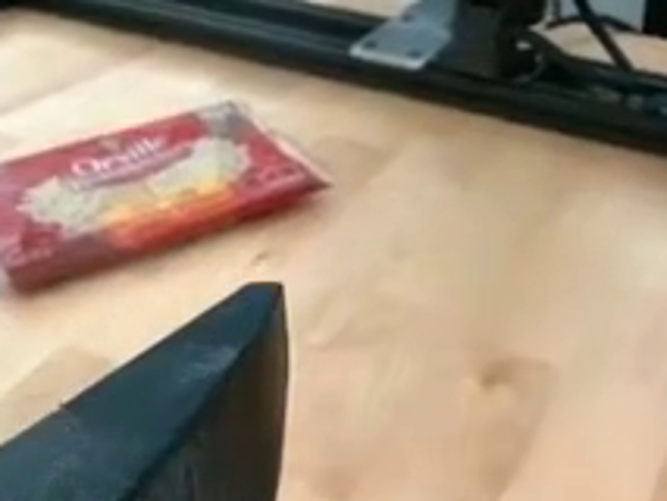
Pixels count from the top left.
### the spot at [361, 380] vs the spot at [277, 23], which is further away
the spot at [277, 23]

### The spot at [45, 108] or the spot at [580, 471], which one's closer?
the spot at [580, 471]

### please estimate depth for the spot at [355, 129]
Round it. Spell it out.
fifty-nine centimetres

